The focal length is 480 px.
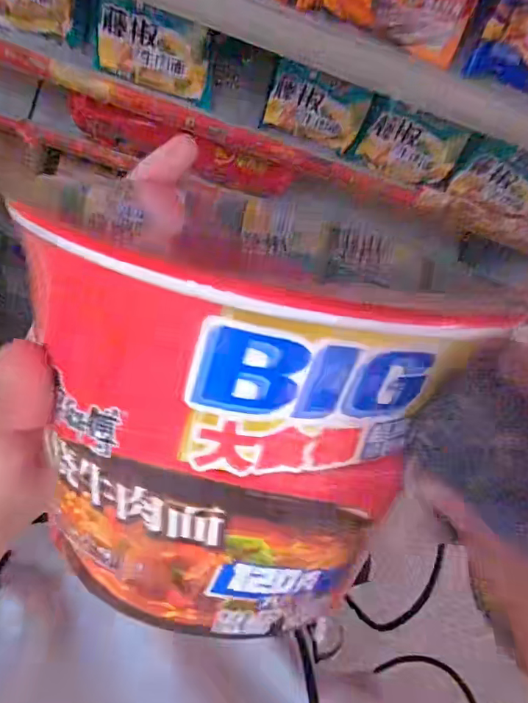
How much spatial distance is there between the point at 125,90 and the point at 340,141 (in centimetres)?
30.5

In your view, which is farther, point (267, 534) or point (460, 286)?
point (460, 286)

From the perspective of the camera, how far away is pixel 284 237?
2.499ft

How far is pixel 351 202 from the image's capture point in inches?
29.36

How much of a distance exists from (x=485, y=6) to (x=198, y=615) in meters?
0.541

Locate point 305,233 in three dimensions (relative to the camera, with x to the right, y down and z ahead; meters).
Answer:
(0.066, -0.188, 0.771)

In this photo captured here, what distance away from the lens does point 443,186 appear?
711mm

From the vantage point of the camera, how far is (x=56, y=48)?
2.078ft

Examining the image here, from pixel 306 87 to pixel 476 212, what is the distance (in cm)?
31.1

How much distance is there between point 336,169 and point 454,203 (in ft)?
0.604

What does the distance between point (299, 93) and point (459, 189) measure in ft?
0.883

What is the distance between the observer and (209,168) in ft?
2.339

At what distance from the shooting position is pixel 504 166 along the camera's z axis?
2.186 feet

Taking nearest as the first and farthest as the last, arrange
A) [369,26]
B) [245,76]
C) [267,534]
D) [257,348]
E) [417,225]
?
[257,348]
[267,534]
[369,26]
[245,76]
[417,225]

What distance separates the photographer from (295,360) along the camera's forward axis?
93 millimetres

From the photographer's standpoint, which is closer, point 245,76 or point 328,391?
point 328,391

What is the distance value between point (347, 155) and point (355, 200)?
7.3cm

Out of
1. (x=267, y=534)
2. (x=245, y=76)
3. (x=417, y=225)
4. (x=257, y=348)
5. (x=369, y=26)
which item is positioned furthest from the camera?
(x=417, y=225)

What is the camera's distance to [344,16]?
1.477 feet

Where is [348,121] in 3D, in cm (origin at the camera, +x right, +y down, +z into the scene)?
(11.3, -30.7, 64.9)

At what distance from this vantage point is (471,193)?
0.710 metres

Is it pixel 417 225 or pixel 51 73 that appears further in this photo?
pixel 417 225

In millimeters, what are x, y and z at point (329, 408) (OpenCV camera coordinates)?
(13, 12, 100)
